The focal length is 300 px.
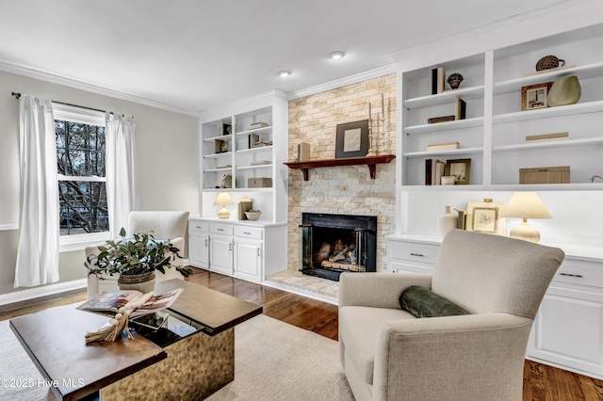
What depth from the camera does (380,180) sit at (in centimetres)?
338

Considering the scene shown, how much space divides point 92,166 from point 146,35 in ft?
7.06

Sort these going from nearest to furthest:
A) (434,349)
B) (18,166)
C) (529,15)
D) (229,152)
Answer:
(434,349)
(529,15)
(18,166)
(229,152)

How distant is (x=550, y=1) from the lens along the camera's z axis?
209 centimetres

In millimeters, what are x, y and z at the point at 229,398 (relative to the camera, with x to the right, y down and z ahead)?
(-419, 1153, 1727)

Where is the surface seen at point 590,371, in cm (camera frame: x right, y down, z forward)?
(187, 110, 192)

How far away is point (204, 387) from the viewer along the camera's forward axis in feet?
5.66

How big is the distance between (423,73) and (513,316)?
2.48m

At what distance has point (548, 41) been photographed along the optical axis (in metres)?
2.32

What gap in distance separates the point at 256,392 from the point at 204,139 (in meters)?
4.13

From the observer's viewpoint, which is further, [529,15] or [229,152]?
[229,152]

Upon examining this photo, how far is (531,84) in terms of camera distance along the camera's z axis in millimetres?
2412

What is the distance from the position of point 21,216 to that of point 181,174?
2.04 metres

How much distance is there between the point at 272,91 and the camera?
13.0 ft

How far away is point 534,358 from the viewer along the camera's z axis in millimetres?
2117

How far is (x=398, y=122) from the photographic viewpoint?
298 centimetres

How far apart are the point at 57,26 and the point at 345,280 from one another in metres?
3.01

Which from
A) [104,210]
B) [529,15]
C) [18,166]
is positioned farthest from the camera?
[104,210]

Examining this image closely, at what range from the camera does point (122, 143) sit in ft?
13.1

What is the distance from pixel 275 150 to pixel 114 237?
2397 millimetres

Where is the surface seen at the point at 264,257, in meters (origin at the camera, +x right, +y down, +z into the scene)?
(-0.48, 0.74, 3.83)

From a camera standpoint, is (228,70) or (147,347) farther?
(228,70)

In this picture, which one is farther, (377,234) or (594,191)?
(377,234)
